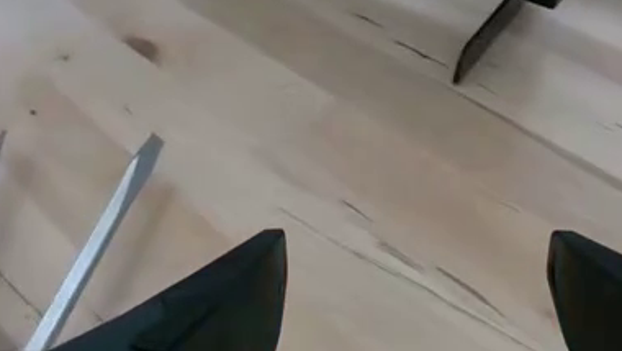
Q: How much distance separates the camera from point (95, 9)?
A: Approximately 13.0 in
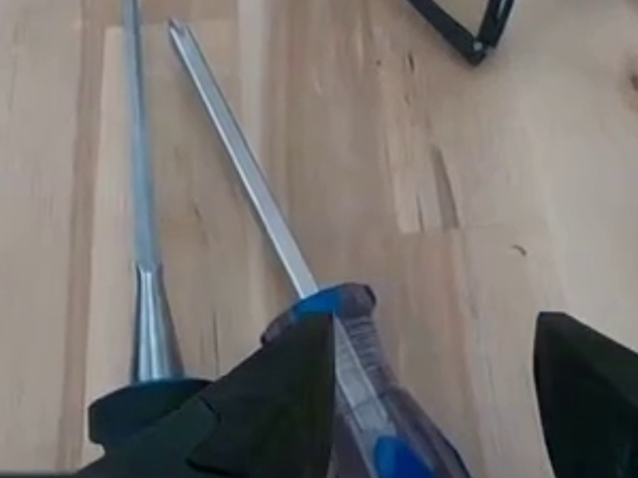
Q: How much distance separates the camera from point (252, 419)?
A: Approximately 2.7 in
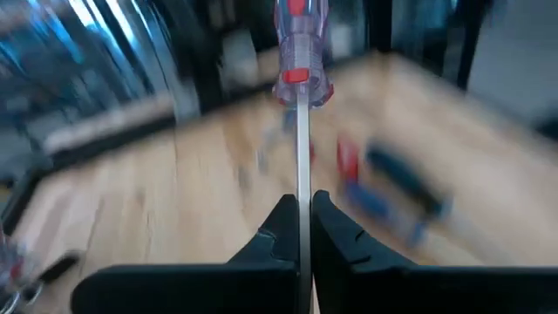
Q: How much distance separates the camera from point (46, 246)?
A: Approximately 15.8 in
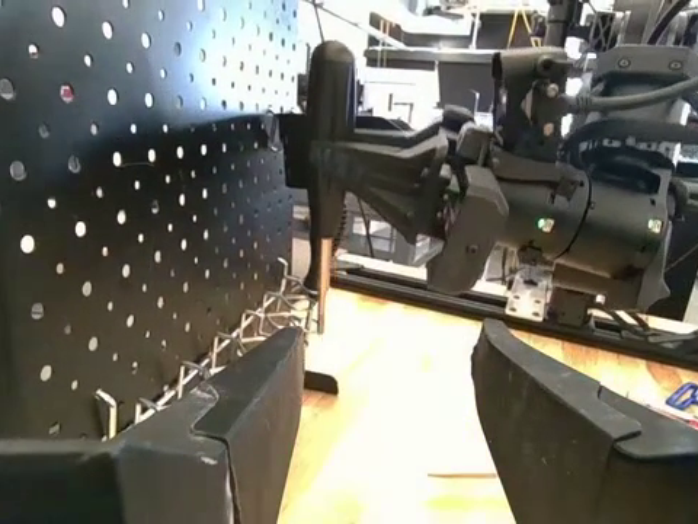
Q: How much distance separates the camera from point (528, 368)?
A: Approximately 3.2 in
